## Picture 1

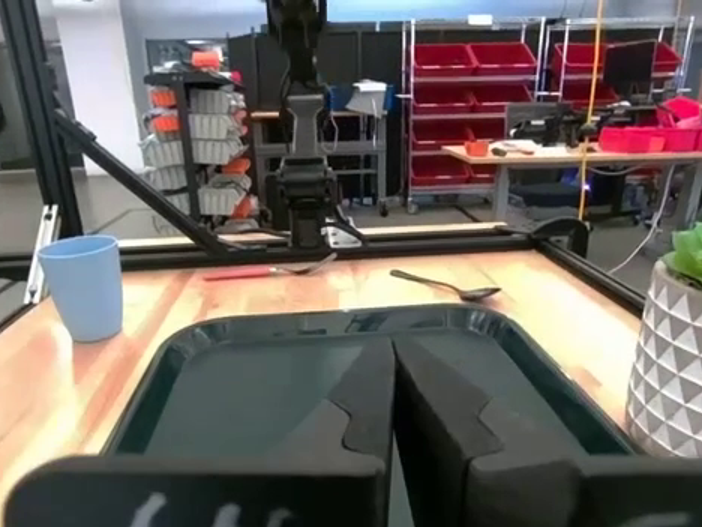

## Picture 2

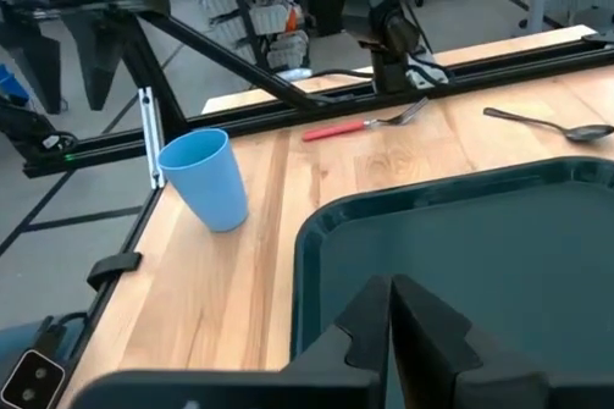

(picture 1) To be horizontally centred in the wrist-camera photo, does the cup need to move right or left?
Right.

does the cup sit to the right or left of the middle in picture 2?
Left.

